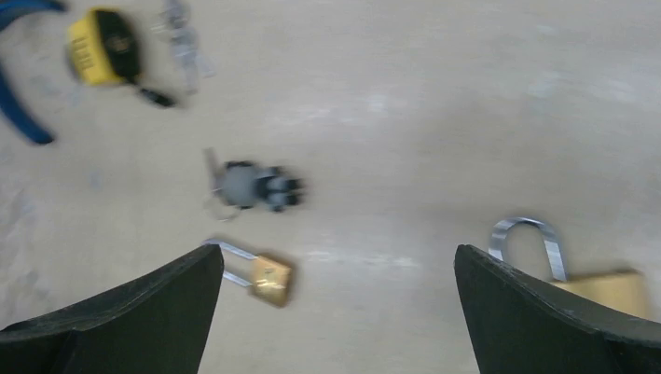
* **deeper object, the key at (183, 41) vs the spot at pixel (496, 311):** key at (183, 41)
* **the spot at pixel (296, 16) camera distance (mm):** 236
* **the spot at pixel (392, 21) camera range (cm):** 21.2
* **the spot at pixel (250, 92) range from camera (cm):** 25.8
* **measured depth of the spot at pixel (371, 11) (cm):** 21.6
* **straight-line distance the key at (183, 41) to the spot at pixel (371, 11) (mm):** 135
